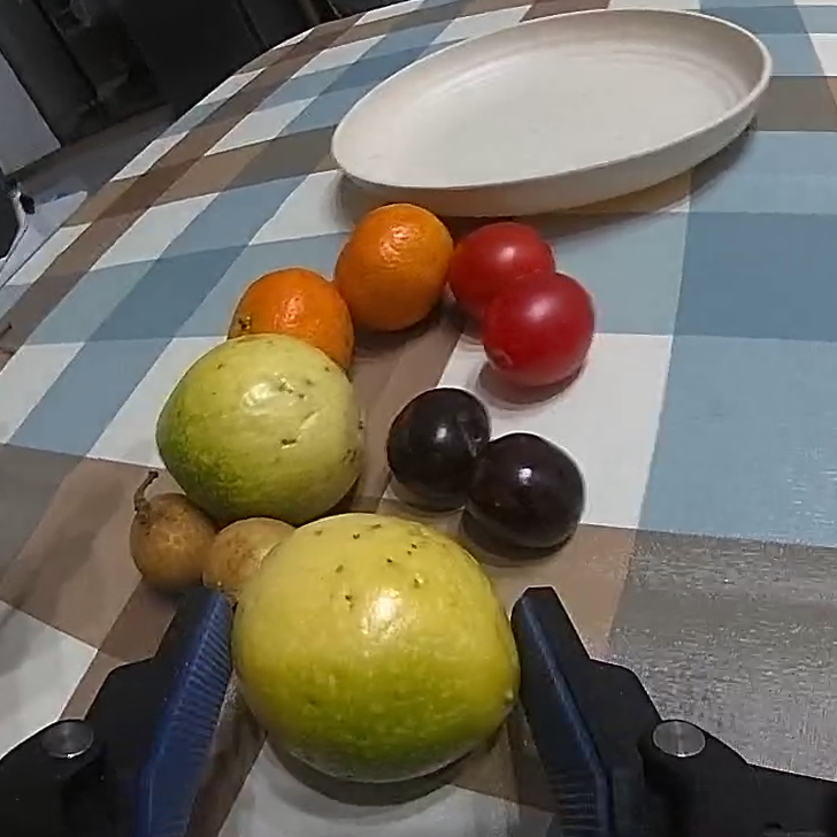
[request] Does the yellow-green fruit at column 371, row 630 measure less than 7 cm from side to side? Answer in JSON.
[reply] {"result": true}
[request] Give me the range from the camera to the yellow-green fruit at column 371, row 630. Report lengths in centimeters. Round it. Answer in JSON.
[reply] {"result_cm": 10}
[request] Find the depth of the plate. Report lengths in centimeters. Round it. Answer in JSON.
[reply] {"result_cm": 29}
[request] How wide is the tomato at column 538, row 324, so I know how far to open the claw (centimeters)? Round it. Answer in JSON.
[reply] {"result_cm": 3}
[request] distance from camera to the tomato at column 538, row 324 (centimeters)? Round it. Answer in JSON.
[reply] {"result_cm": 17}
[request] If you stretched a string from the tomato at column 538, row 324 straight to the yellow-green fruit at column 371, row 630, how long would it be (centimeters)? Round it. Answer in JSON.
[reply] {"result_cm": 10}
